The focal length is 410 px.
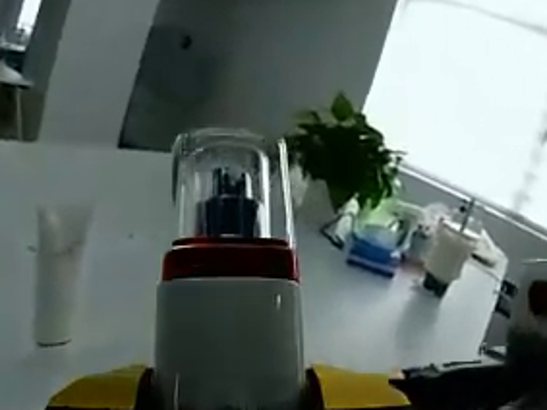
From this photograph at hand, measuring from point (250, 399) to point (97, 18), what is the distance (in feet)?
9.421

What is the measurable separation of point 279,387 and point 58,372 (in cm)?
36.1

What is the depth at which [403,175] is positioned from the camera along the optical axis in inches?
98.48

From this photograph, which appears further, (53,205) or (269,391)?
(53,205)

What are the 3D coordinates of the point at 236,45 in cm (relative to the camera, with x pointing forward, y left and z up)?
(306.9, 27.3, 126.5)

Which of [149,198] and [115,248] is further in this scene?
[149,198]

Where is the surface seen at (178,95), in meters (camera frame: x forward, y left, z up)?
(3.399, 0.814, 0.950)

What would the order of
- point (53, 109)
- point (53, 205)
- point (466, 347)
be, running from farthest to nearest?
point (53, 109) > point (466, 347) > point (53, 205)

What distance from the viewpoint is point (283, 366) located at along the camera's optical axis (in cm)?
9.4

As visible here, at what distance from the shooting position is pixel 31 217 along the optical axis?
24.31 inches

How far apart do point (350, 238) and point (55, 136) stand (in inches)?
92.82

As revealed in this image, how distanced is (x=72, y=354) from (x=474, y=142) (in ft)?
7.988

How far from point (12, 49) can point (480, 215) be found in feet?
16.118

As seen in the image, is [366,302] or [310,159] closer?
[366,302]

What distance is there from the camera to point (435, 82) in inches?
93.68

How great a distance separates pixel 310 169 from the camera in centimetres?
119.9

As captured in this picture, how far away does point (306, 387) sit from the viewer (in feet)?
0.327

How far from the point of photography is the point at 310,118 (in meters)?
1.292

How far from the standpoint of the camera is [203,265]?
9.7 centimetres

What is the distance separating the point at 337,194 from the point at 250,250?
3.469 ft

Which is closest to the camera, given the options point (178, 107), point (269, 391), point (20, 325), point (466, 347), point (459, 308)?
point (269, 391)

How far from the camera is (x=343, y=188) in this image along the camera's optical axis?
1142 millimetres

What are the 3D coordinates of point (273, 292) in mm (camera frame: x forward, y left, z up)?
(97, 0, -21)
